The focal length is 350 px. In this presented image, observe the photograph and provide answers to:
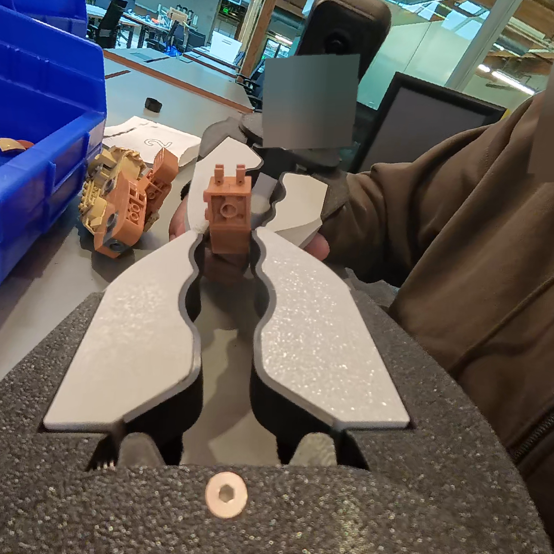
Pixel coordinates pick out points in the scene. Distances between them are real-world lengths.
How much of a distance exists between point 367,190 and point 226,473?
0.380 m

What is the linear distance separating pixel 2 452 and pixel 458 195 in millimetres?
391

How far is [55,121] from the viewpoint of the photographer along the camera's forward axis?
11.07 inches

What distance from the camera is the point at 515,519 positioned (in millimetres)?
58

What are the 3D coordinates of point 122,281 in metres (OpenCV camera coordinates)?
(-0.045, 0.001, 0.093)

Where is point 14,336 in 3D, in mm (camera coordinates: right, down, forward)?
(-144, 31, 171)

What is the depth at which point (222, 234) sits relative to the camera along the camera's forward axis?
0.129 m

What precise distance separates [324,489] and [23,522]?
0.137ft

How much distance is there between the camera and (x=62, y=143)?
0.206 m

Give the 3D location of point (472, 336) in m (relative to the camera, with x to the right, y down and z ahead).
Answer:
(0.145, 0.043, 0.292)

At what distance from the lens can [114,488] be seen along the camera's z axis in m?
0.049

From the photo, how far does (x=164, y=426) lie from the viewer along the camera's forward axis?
2.72 inches

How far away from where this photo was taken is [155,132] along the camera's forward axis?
1.720 feet

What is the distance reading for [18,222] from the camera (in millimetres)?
162

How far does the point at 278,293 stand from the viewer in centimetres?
9.5
